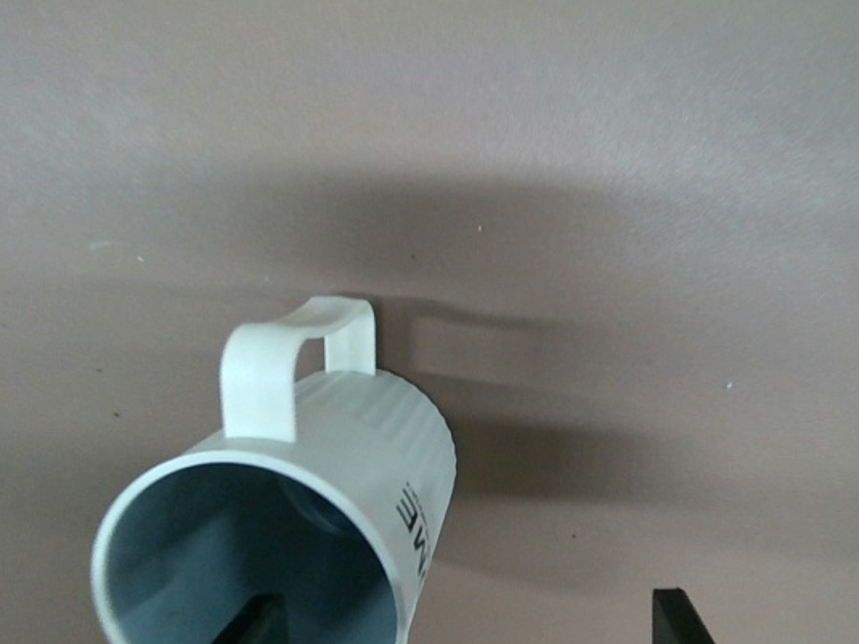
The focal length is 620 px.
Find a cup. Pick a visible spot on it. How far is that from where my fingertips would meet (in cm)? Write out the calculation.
Where the fingertips would meet: at (471, 599), depth ≈ 16.4 cm
Cup: at (328, 532), depth ≈ 24.2 cm
Ahead = object depth - fingertip depth = 24.2 - 16.4 = 7.8 cm
Right of the fingertips ≈ -6.1 cm
Down from the fingertips ≈ 0.2 cm
Total distance = √(ahead² + right² + down²) = √(7.8² + (-6.1)² + 0.2²) = 9.9 cm
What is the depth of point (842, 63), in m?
0.202
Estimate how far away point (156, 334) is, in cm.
24.3
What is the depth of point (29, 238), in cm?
23.5
